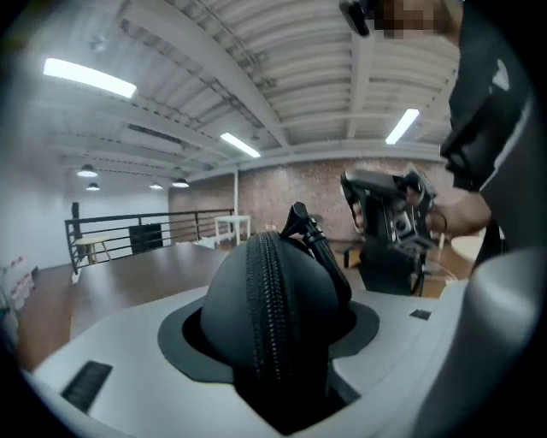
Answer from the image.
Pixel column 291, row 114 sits 2.3 m from the camera.
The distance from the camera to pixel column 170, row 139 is 2.3 m.
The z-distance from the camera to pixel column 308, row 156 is 3.3 m.
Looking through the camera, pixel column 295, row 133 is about 3.0 m away.
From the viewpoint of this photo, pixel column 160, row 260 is 0.6 m away.
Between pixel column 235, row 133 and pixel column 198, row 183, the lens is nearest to pixel column 235, row 133.
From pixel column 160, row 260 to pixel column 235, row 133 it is 3.3 m.
